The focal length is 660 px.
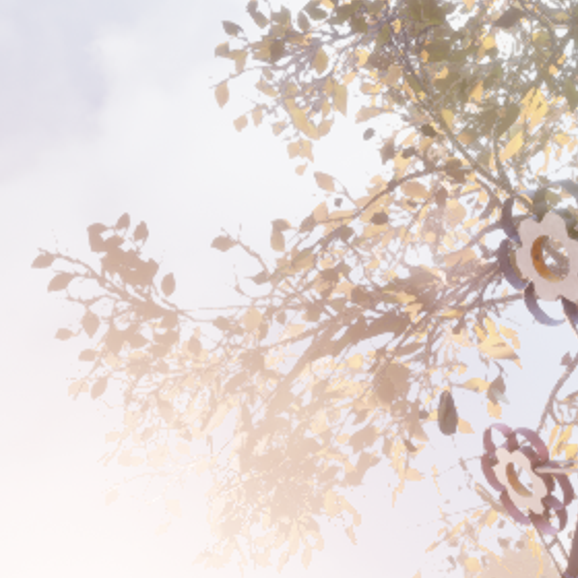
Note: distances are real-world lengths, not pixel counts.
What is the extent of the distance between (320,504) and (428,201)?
43.7 feet

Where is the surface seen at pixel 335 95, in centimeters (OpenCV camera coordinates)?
(116, -439, 1568)

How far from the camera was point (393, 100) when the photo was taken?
21.7m

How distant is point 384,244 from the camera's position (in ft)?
69.0

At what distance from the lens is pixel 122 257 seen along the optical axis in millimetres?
19440

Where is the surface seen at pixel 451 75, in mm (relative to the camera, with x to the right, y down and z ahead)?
(4322, -5519, 17426)

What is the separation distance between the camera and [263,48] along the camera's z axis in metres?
14.6

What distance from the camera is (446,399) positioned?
5504 millimetres

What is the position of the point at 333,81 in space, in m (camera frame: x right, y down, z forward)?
(1.09, -4.62, 15.37)

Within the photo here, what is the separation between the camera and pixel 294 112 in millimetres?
16629

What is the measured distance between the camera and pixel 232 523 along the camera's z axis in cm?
2554

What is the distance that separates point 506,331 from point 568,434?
659 centimetres

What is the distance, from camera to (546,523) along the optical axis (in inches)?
244

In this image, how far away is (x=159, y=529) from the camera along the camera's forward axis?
24.6 meters
